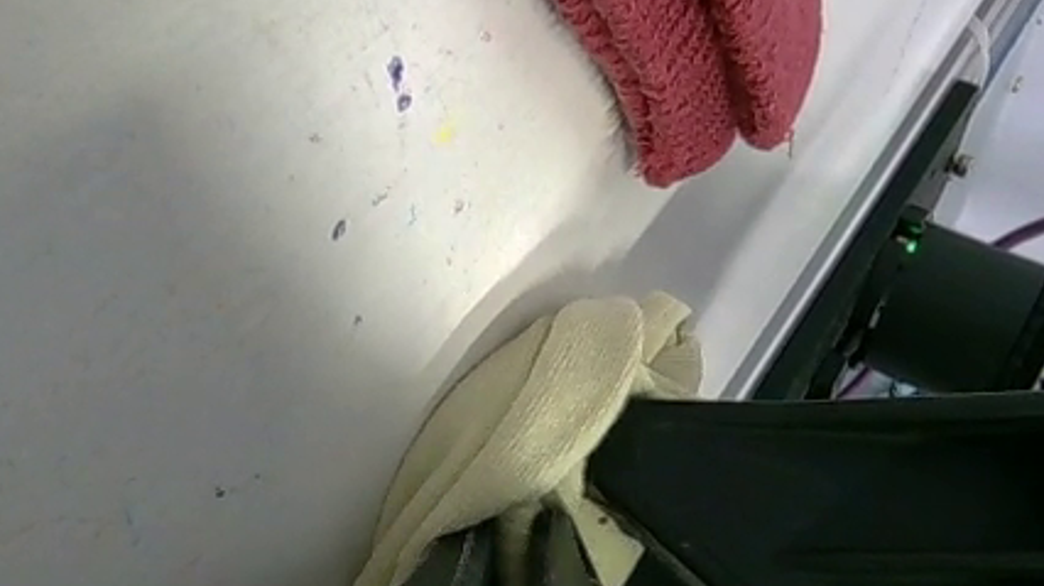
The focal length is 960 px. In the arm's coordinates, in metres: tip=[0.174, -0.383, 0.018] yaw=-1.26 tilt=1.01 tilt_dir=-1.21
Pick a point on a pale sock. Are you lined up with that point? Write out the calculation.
Pale sock: at (545, 408)
Where the gripper would land, going straight down: (517, 527)
Offset right in the picture ≈ 0.006 m
Offset up in the picture ≈ 0.023 m
Picture right, in the arm's axes = (cos(yaw), sin(yaw)) = (cos(-1.26), sin(-1.26)) = (0.306, -0.952)
Picture up, in the arm's axes = (-sin(yaw), cos(yaw)) = (0.952, 0.306)
Move = offset right * picture right + offset up * picture up = 0.006 * (0.306, -0.952) + 0.023 * (0.952, 0.306) = (0.024, 0.001) m
Target = tip + move = (0.174, -0.383) + (0.024, 0.001) = (0.198, -0.382) m
Distance to move = sqrt(0.024^2 + 0.001^2) = 0.024 m
Lined up (within 0.02 m)? 0.024 >= 0.02, so no
